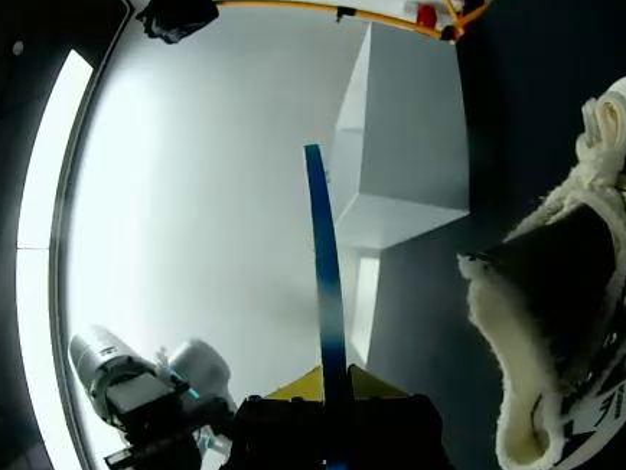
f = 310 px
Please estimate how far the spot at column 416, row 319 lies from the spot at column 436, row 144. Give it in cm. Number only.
27.0
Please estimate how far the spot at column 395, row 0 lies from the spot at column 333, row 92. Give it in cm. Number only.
97.8
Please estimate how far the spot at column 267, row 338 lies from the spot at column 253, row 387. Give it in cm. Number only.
29.7
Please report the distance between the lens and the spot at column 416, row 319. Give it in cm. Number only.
45.2
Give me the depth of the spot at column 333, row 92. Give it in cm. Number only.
166.5
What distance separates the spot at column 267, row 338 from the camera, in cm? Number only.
150.2
